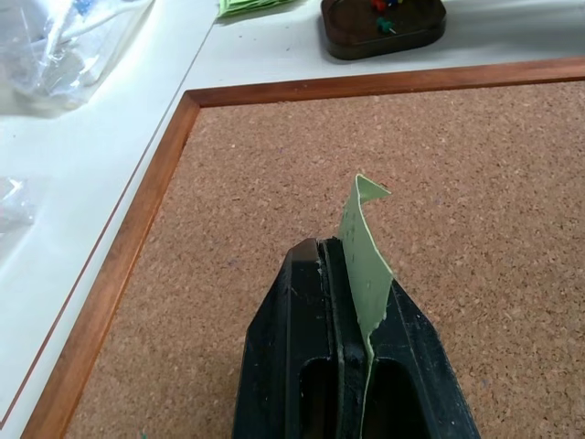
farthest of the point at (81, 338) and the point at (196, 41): The point at (196, 41).
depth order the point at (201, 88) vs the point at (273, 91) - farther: The point at (201, 88).
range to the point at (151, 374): 14.9 cm.
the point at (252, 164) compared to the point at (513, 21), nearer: The point at (252, 164).
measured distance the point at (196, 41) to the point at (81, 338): 28.1 cm.
